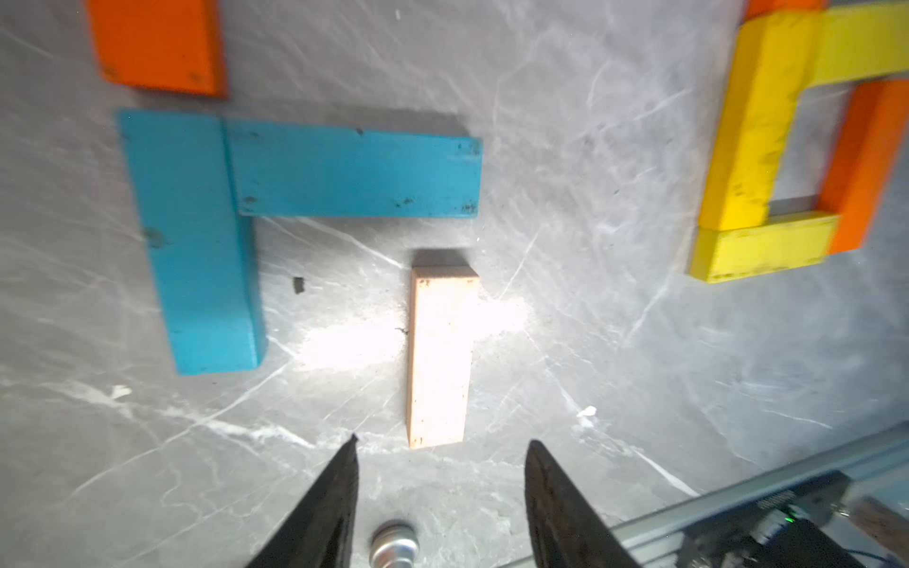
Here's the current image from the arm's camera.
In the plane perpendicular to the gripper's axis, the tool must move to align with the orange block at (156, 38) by 8.4 cm left and 10.5 cm up.
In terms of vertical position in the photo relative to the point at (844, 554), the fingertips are further up.
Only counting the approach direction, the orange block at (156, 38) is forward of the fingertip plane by 5.1 cm.
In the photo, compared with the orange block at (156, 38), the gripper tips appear lower.
